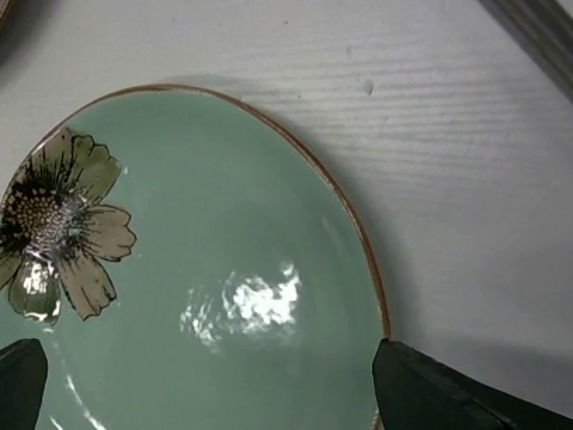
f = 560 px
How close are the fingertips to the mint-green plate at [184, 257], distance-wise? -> Approximately 9.6 centimetres
